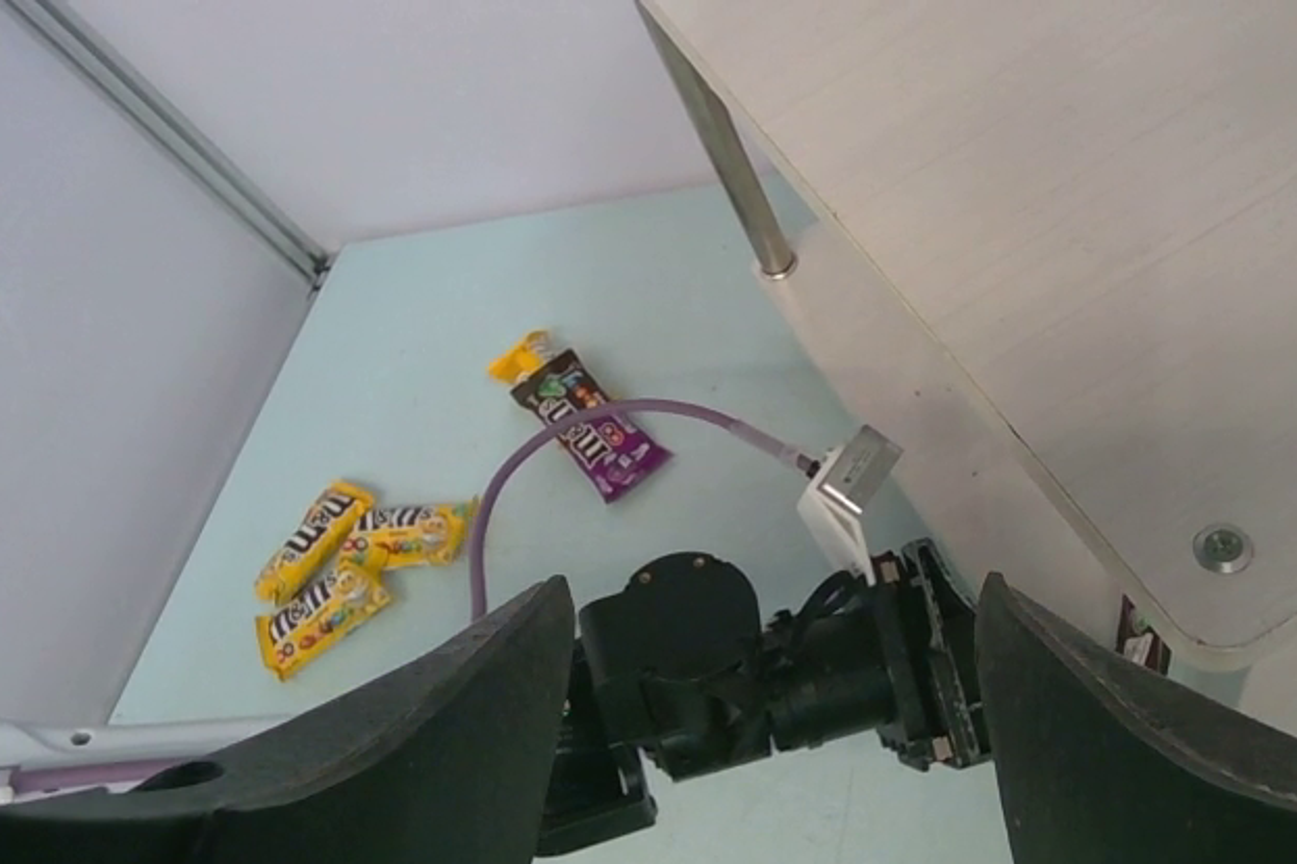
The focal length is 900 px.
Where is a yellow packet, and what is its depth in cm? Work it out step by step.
Pixel: (346, 500)
Opposite edges: (266, 601), (358, 485)
Apparent size = sqrt((358 - 266)^2 + (601 - 485)^2) = 148 px
Actual size ≈ 12.2 cm
Depth = focal length * actual size / apparent size = 900 * 12.2 / 148 = 74.2 cm
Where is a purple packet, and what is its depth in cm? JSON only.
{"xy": [615, 452], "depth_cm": 71.6}
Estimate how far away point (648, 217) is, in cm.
87.2
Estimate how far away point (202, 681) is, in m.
0.761
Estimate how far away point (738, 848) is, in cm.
55.2
